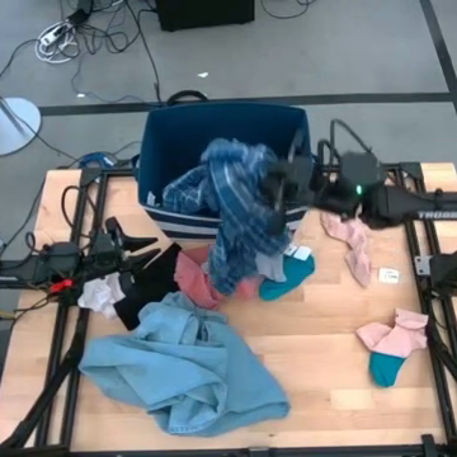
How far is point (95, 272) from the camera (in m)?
0.864
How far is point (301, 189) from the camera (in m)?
0.618
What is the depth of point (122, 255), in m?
0.896
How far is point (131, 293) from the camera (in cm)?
85.3
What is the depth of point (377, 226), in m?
0.686
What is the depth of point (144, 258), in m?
0.883
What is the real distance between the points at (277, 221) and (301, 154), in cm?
13.5
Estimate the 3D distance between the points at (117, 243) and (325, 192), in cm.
48.3
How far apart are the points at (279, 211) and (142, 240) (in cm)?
38.3
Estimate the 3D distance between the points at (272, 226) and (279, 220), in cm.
1.6
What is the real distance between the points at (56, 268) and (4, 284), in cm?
22.7
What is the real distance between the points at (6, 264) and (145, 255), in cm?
29.4
